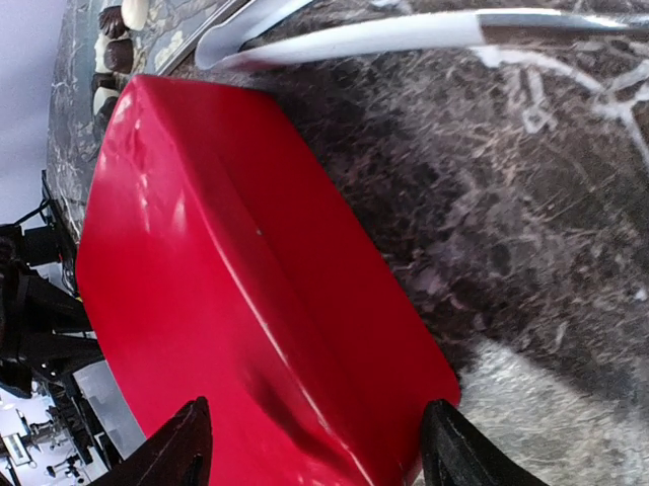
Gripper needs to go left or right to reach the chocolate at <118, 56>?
left
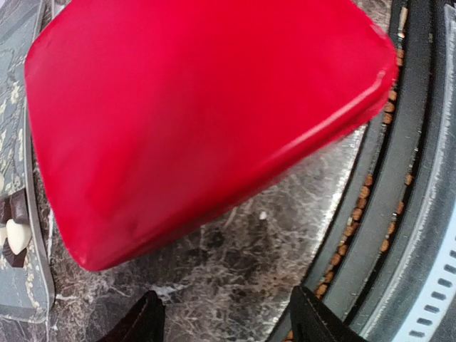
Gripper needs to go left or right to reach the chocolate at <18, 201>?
left
